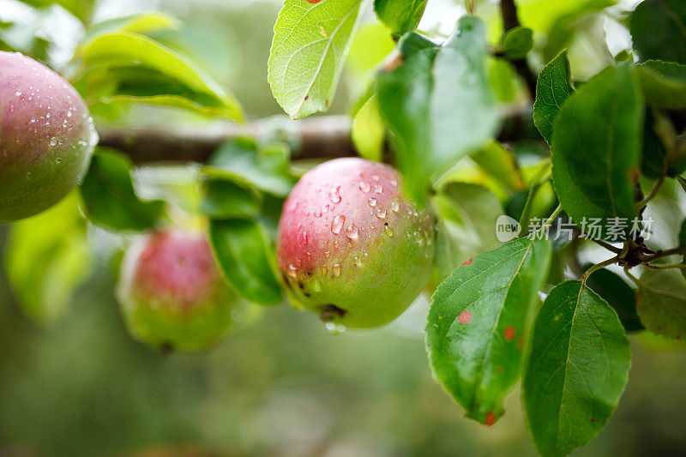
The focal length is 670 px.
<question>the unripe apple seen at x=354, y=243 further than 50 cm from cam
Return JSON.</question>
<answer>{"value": false}</answer>
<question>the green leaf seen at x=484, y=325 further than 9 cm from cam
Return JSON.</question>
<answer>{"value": true}</answer>
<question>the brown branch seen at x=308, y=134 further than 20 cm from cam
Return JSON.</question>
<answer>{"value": true}</answer>
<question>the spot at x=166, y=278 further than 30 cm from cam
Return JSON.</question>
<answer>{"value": true}</answer>
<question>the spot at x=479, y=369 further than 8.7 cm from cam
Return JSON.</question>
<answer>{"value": true}</answer>
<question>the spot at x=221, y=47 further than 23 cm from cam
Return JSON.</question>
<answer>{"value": true}</answer>
